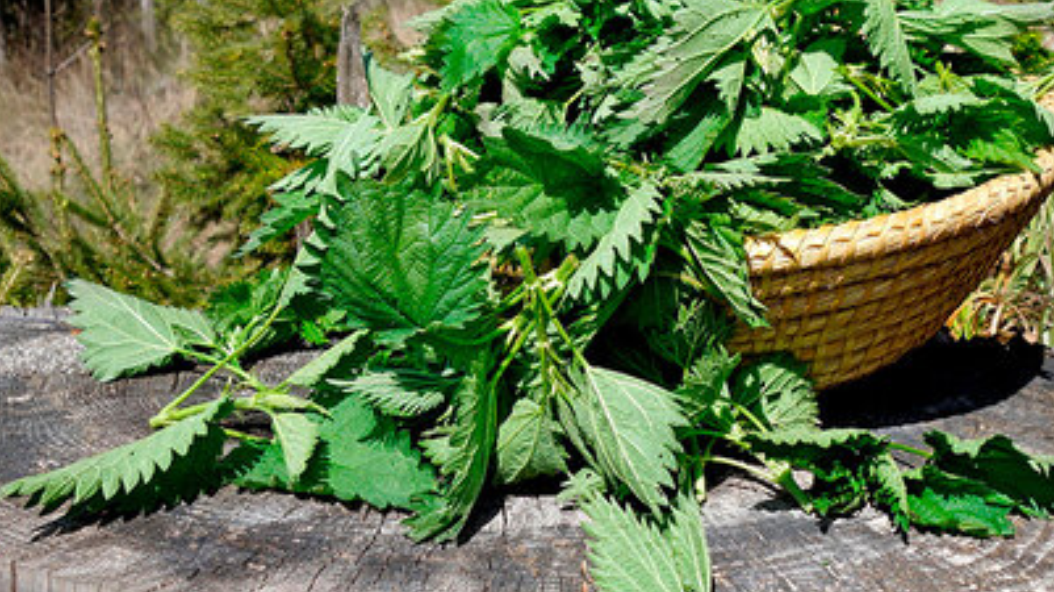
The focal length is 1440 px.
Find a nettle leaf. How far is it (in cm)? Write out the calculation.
Pixel: (130, 467)
Opposite edges: (1, 495), (222, 432)
Size in the image = √((222 − 1)² + (495 − 432)²) = 230 px
Real size ≈ 8.9 cm
Depth = focal length × real size ÷ size in the image = 1440 × 8.9 ÷ 230 = 55.7 cm
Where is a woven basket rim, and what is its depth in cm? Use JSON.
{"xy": [916, 217], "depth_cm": 58.2}
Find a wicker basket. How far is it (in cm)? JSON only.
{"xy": [887, 274], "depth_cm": 59.5}
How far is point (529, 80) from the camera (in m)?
0.631
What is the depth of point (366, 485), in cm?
58.1
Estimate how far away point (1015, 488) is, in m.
0.581
